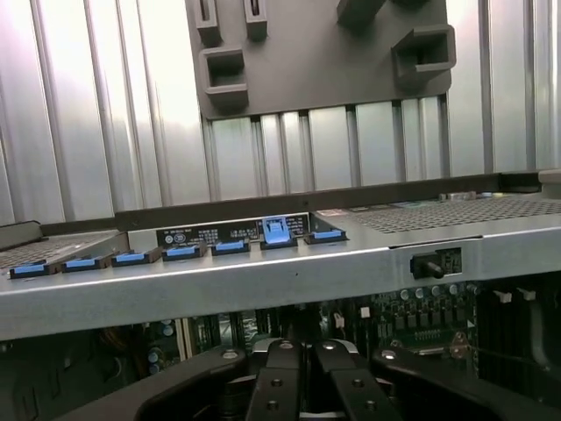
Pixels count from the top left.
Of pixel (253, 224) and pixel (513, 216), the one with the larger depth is pixel (253, 224).
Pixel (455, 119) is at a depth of 29.6 cm.
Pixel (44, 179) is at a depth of 27.9 cm.
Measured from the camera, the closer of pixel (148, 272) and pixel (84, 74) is pixel (148, 272).
